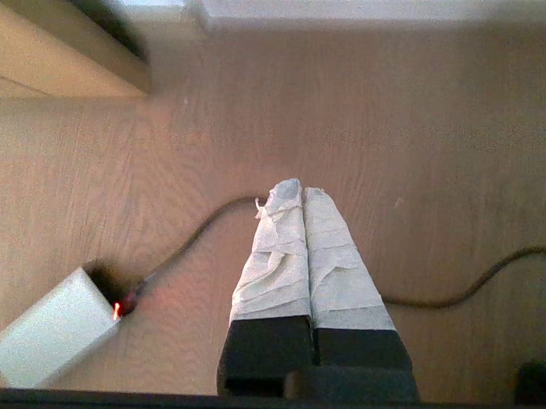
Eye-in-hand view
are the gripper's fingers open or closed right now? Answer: closed, or very nearly
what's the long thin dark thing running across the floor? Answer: a cable
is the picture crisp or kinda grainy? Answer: grainy and a bit soft
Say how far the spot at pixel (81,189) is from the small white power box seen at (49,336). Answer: It comes to 235 millimetres.
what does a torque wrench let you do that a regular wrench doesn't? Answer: it lets you tighten a bolt to a specific torque so you don't over- or under-tighten it.
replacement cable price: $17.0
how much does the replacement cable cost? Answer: the replacement cable costs $17.0.
